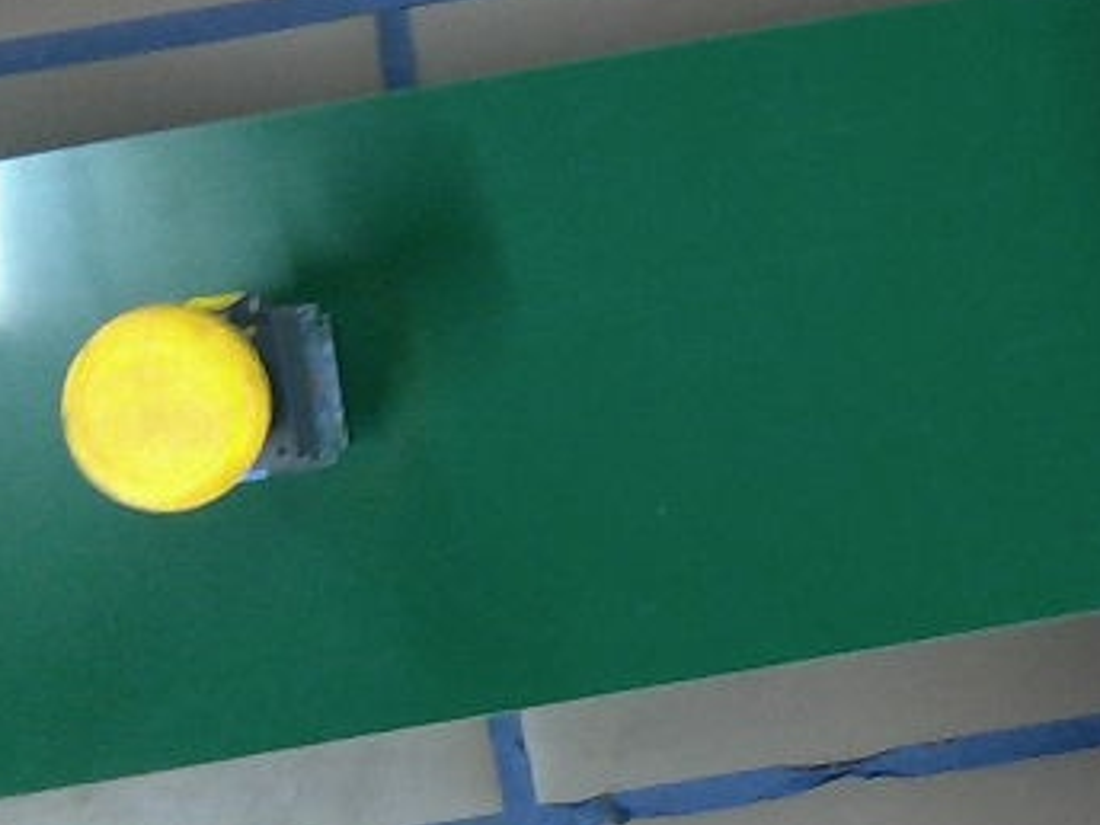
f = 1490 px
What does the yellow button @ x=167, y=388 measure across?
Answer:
Around 0.041 m, I'd say.
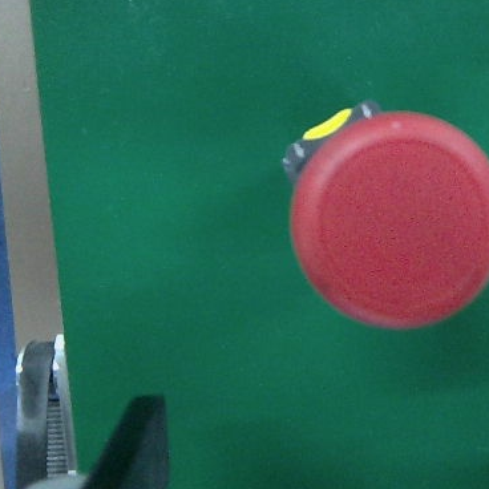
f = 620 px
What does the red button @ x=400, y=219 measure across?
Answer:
Around 0.050 m, I'd say.
